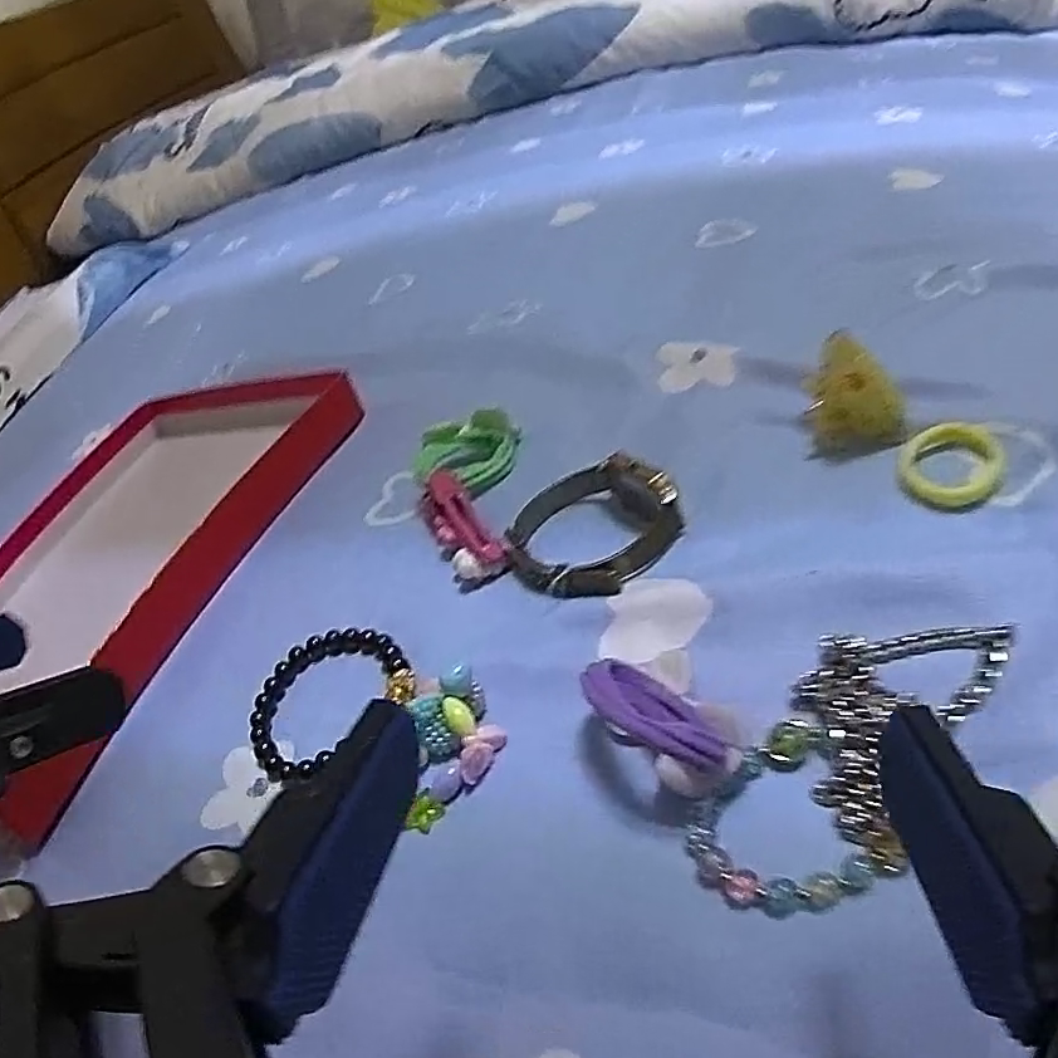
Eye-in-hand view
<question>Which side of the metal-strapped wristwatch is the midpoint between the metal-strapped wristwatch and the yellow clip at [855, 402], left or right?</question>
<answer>right</answer>
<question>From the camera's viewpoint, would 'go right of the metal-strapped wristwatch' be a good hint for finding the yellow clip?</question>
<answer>yes</answer>
